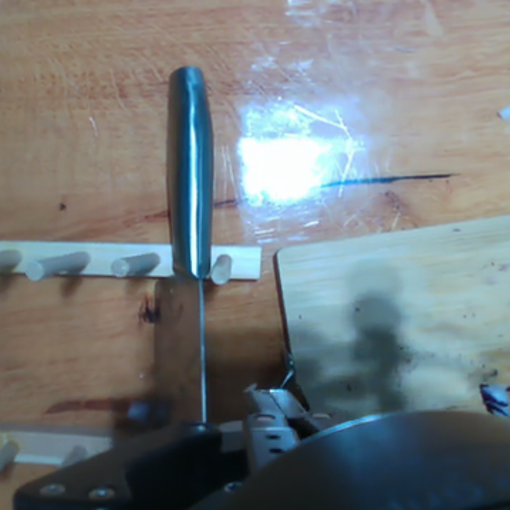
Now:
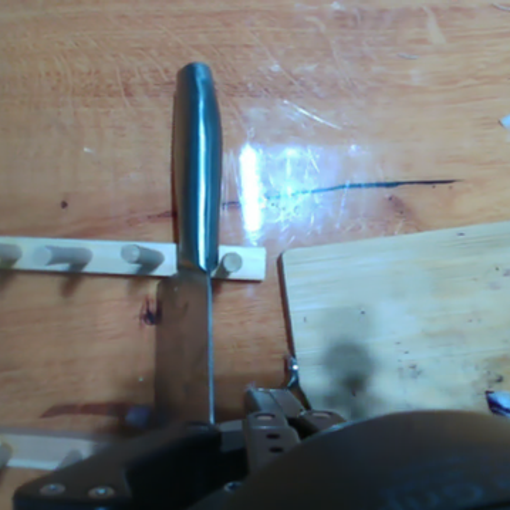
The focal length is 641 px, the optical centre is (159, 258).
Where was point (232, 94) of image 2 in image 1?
[226, 92]
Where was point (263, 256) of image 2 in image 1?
[258, 255]
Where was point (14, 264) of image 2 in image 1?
[15, 269]
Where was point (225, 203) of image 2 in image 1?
[221, 203]
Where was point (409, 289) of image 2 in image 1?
[405, 286]
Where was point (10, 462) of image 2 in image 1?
[18, 458]
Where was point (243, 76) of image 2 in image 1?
[237, 73]
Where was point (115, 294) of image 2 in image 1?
[114, 294]
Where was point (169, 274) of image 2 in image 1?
[166, 275]
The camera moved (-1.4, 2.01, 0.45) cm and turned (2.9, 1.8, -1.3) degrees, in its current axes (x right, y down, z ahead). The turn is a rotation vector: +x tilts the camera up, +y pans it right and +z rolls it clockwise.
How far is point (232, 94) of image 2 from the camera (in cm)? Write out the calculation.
Same point in image 1: (226, 92)
Lens distortion: small
With the camera's turn undone = (226, 92) rotated by (-2.9, -1.8, 1.3) degrees = (208, 128)
Shift in y = 128 - 94 = 34 px
Pixels from centre = 128 - 258 = -130 px
Depth = (focal length × move down - pixels from centre × move ahead) / shift = (641 × 2.01 - (-130) × 0.45) / 34 = (1288.41 - (-58.5)) / 34 = 1346.91 / 34 = 39.6 cm
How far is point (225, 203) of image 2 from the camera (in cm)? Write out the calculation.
Same point in image 1: (221, 203)
Lens distortion: small
With the camera's turn undone = (221, 203) rotated by (-2.9, -1.8, 1.3) degrees = (201, 237)
Shift in y = 237 - 203 = 34 px
Pixels from centre = 237 - 258 = -21 px
Depth = (focal length × move down - pixels from centre × move ahead) / shift = (641 × 2.01 - (-21) × 0.45) / 34 = (1288.41 - (-9.45)) / 34 = 1297.86 / 34 = 38.2 cm
